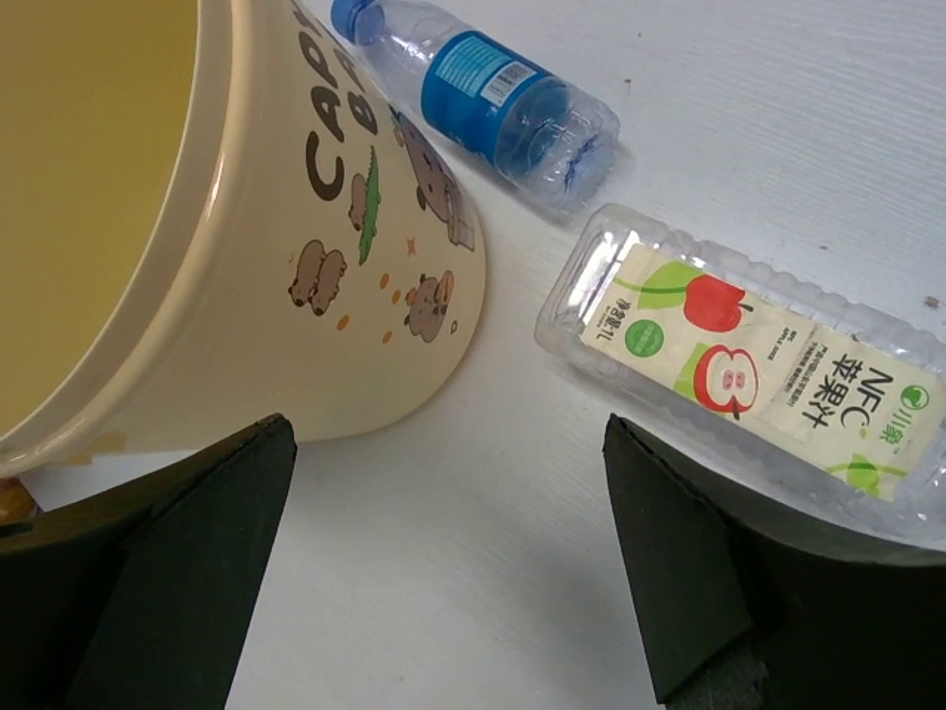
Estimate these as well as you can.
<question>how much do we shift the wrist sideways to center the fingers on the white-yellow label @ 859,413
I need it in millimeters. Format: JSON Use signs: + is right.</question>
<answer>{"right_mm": 156}</answer>
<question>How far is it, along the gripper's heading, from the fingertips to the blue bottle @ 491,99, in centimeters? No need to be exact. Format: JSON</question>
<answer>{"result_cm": 23}</answer>
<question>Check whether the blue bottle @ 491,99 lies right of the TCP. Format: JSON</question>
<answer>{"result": true}</answer>
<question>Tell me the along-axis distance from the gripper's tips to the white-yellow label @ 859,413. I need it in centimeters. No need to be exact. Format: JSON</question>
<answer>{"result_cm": 5}</answer>
